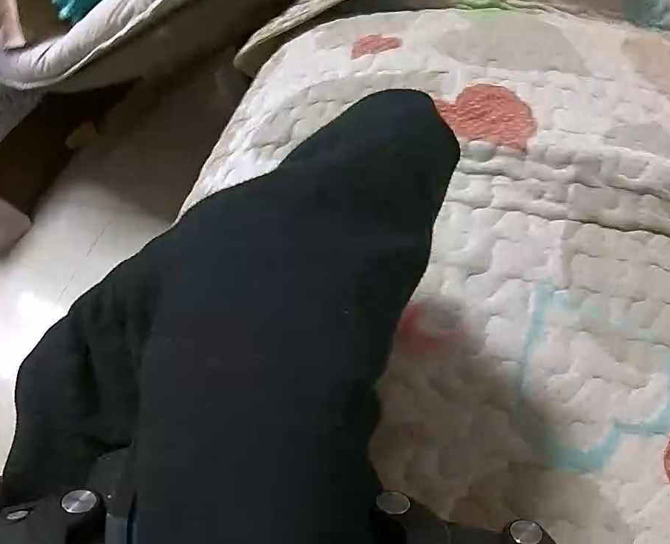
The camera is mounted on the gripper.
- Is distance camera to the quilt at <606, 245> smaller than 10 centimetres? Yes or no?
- No
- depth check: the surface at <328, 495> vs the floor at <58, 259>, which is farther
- The floor at <58, 259>
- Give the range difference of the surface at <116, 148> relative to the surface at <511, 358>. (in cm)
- About 82.7 centimetres
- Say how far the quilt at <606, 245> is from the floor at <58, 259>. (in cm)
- About 99.3 centimetres
